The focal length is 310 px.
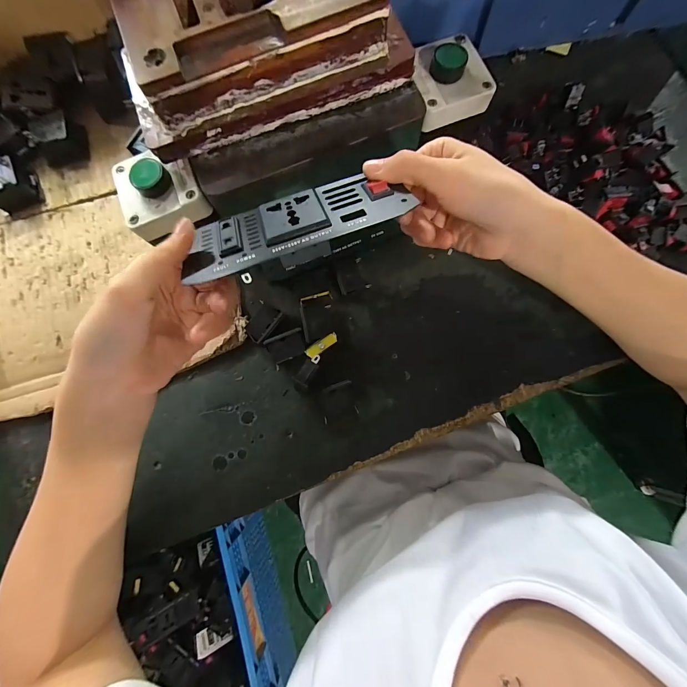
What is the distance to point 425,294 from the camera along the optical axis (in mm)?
293

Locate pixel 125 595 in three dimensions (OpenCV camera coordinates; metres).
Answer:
(-0.503, 0.581, 0.719)

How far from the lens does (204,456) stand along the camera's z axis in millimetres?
272

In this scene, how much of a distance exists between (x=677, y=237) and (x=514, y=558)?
30.0 cm

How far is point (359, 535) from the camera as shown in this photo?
0.339 meters

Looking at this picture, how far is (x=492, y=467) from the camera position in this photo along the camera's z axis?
34.2 cm

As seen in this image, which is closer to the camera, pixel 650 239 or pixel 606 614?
pixel 606 614

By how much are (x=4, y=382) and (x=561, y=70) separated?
2.028 ft

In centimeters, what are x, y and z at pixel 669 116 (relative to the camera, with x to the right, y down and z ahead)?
(31.7, -22.0, 30.2)

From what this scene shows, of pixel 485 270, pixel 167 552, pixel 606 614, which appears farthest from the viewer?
pixel 167 552

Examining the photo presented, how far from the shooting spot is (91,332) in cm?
17.2

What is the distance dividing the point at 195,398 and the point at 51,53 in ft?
1.229

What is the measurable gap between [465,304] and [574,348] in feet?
0.321

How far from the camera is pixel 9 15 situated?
0.962 feet

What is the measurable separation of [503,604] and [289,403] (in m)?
0.198

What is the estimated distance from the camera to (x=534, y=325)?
27.5cm

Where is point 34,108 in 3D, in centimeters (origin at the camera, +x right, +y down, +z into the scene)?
(-30.0, -22.8, 30.2)

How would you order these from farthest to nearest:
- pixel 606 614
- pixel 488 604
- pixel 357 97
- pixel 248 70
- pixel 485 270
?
pixel 485 270 → pixel 357 97 → pixel 248 70 → pixel 488 604 → pixel 606 614

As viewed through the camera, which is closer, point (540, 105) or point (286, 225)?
point (286, 225)

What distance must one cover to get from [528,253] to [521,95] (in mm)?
222

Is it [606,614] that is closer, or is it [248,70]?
[606,614]

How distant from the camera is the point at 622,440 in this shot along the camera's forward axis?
0.889 metres

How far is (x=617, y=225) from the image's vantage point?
0.274 meters
